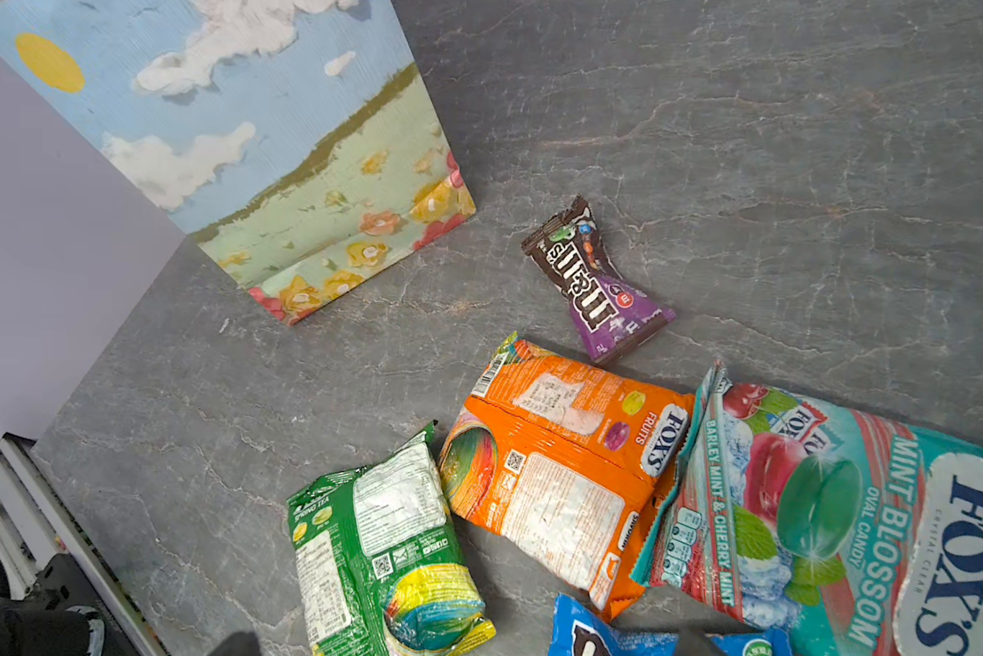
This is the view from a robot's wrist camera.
### If this photo were printed on thin paper and held up to a light, would the orange pouch at (565,439) look to the right or left of the green packet at (392,598) when seen from the front?
Right.

### When passing the orange pouch at (565,439) over to the green packet at (392,598), does the object travel leftward in the photo?
Yes.

